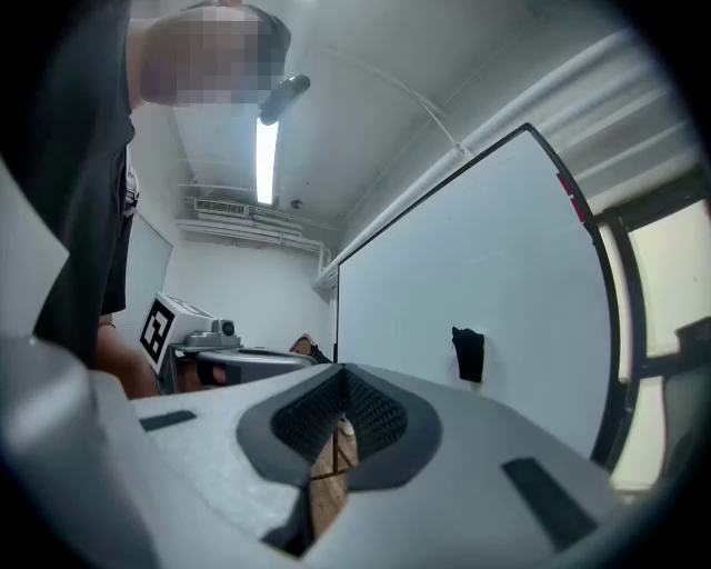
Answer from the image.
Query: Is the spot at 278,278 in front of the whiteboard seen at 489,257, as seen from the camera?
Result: no
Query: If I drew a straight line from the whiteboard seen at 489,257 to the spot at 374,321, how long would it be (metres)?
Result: Around 0.59 m, point to point.
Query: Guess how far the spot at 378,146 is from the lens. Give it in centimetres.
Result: Approximately 198 cm.
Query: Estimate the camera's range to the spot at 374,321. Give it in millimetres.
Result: 835 mm from the camera.
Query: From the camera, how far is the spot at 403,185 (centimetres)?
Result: Maybe 201 cm.
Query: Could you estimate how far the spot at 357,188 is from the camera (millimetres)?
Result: That's 2786 mm.
